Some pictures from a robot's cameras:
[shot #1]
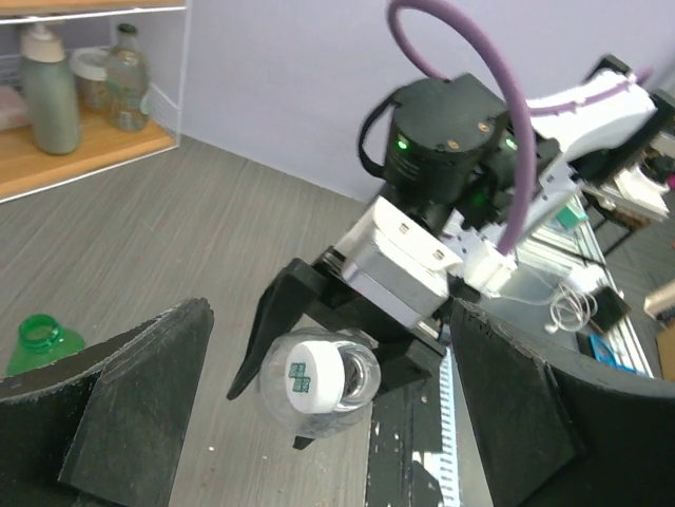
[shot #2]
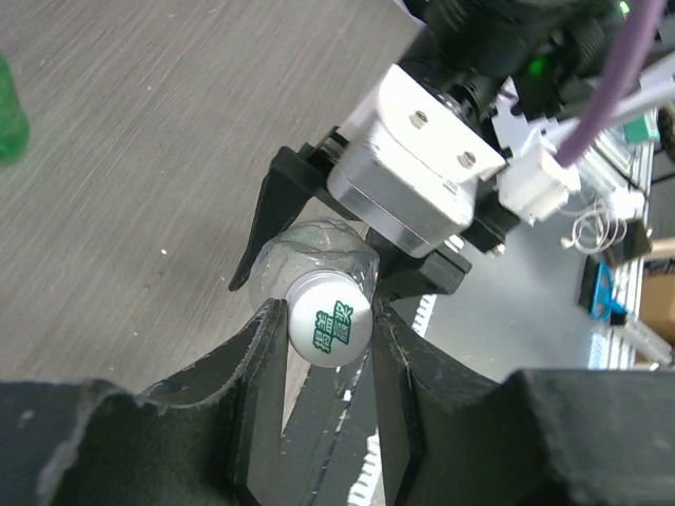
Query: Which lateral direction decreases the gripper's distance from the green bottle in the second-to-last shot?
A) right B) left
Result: B) left
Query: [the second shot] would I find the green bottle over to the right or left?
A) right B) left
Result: B) left
